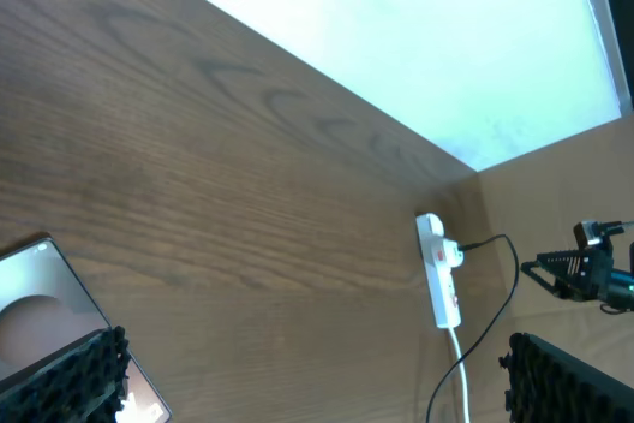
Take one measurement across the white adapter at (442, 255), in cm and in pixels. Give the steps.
Actual size ≈ 20.4 cm
Opposite edges: (434, 214), (457, 325)
Size in the image = sqrt((457 - 434)^2 + (325 - 214)^2) = 113 px
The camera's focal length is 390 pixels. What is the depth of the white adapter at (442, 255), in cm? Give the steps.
Depth = focal length * actual size / size in the image = 390 * 20.4 / 113 = 70.4 cm
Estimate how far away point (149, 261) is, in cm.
33.2
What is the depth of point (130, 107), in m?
0.36
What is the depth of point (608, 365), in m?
0.86
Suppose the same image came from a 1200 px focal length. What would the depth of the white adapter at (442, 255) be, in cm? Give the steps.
Depth = focal length * actual size / size in the image = 1200 * 20.4 / 113 = 216.6 cm
